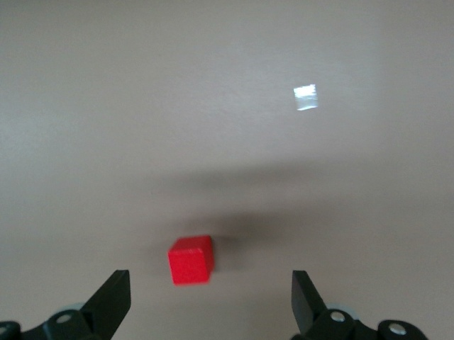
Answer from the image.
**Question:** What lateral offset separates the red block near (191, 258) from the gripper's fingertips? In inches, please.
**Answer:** 1.5 to the left

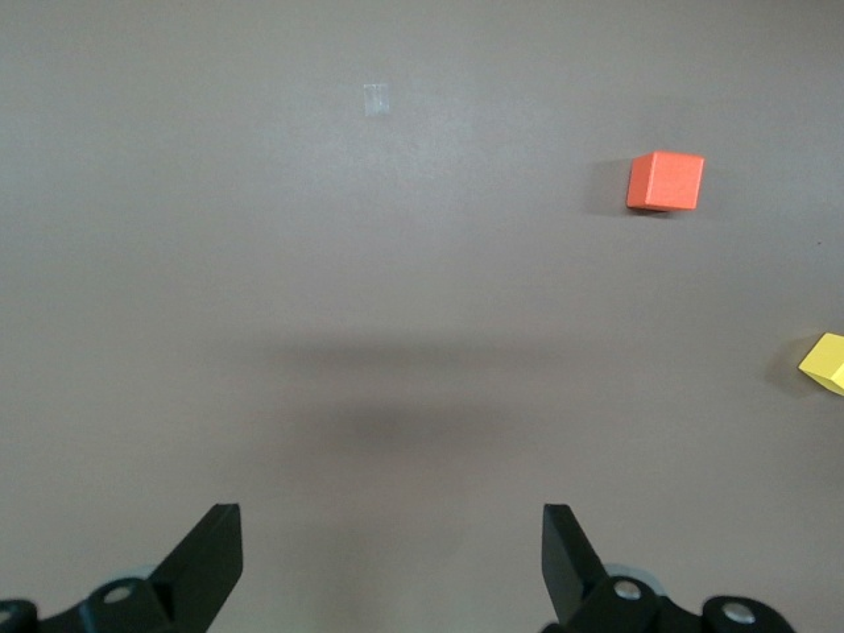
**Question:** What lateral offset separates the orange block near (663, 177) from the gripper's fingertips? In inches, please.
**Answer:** 9.2 to the right

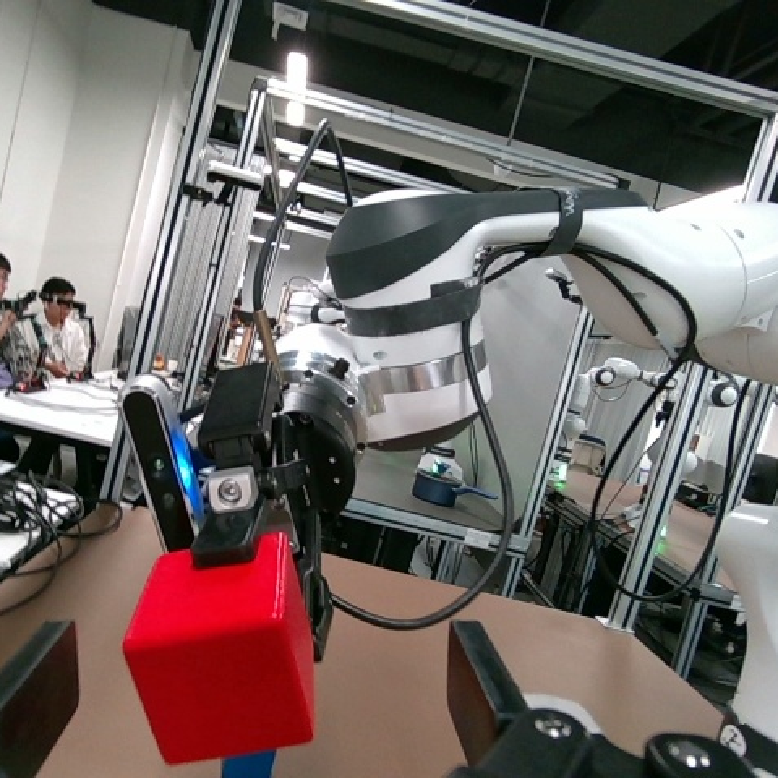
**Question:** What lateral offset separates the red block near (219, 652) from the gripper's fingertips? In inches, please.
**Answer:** 1.0 to the left

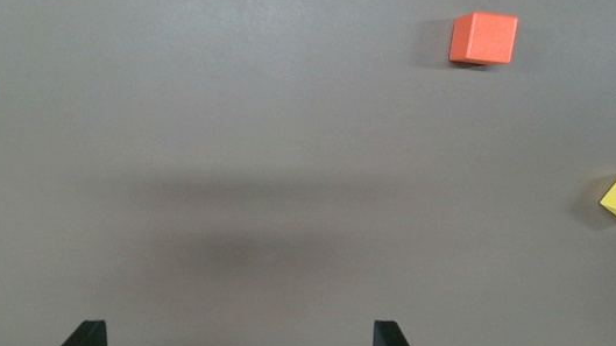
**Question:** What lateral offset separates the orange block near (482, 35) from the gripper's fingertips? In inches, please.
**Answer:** 9.3 to the right

